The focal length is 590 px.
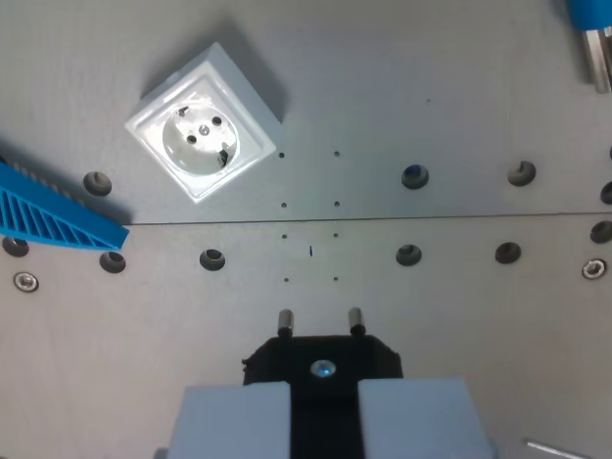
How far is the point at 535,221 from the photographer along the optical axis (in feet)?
1.36

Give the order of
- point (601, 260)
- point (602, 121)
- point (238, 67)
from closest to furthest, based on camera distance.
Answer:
point (238, 67) → point (602, 121) → point (601, 260)

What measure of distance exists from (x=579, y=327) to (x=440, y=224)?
142mm

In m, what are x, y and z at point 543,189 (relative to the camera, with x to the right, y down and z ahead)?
(0.155, -0.026, 0.405)

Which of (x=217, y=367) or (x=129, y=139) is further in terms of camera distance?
(x=217, y=367)

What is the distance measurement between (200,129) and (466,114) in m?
0.16

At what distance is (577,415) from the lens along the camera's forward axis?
19.67 inches

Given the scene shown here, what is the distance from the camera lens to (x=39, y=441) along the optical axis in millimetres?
500

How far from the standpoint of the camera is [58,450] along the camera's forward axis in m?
0.50

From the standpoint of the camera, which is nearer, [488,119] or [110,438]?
[488,119]

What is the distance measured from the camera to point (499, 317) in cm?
45.2

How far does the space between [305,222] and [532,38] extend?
0.573ft

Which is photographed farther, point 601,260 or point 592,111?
point 601,260

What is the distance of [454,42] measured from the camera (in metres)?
0.36

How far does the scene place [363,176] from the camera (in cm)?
39.6

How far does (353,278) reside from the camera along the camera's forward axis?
43.2 centimetres

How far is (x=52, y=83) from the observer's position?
0.37 m

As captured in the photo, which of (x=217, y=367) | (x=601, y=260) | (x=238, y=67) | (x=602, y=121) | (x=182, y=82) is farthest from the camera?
(x=217, y=367)

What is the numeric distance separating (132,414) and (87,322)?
0.299ft

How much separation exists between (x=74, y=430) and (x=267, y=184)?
0.27 m

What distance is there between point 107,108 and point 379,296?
0.717ft

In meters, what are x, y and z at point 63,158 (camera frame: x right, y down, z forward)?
(-0.150, -0.044, 0.388)

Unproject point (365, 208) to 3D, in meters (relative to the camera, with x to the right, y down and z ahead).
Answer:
(0.040, -0.014, 0.407)
